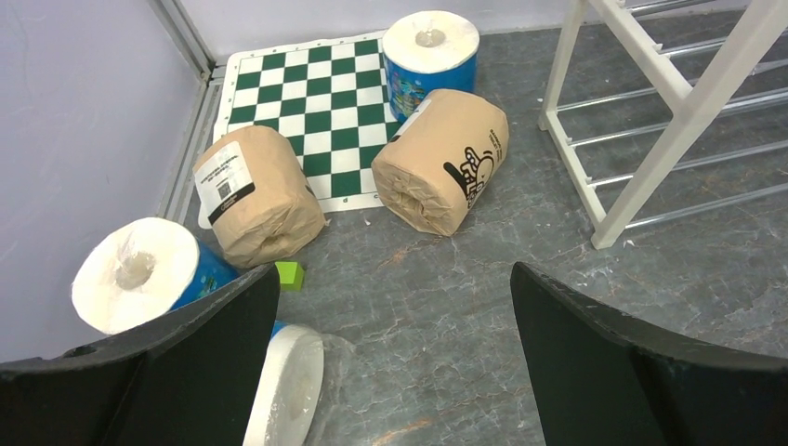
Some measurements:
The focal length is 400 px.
Q1. If the small green block at (291, 271) is handed over to where the tan paper-wrapped roll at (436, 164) sits, which way does it travel in the image, right or left?
A1. right

Q2. Is the list [the tan paper-wrapped roll, the small green block at (291, 271)] already sorted by image x from largest to smallest, with x growing rightward?
A2. yes

Q3. To drag a selection box from the center of the small green block at (291, 271) to the center of the tan paper-wrapped roll in top-origin pixel coordinates, would the y displacement be negative or positive?
A3. negative

